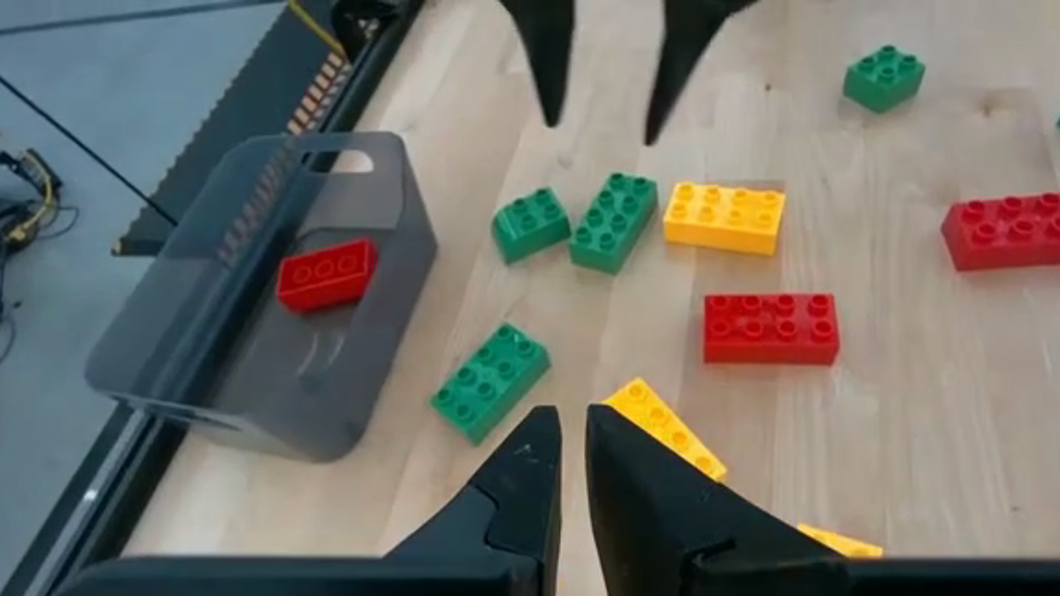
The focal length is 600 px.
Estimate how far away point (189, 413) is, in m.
0.293
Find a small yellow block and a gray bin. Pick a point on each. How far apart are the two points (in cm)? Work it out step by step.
Small yellow block: at (635, 400), depth ≈ 29.6 cm
Gray bin: at (265, 376), depth ≈ 39.1 cm
Gap across the image ≈ 22.3 cm
Depth gap = 39.1 − 29.6 = 9.5 cm
Total distance = √(gap across the image² + depth gap²) = √(22.3² + 9.5²) = 24.2 cm
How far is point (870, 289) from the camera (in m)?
0.319
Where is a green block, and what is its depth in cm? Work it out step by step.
Pixel: (487, 385)
Edges: (453, 422), (532, 339)
Apparent span = √((532 − 453)² + (422 − 339)²) = 115 px
Actual span ≈ 6.3 cm
Depth = focal length × actual span / apparent span = 600 × 6.3 / 115 = 32.9 cm
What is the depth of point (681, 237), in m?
0.363
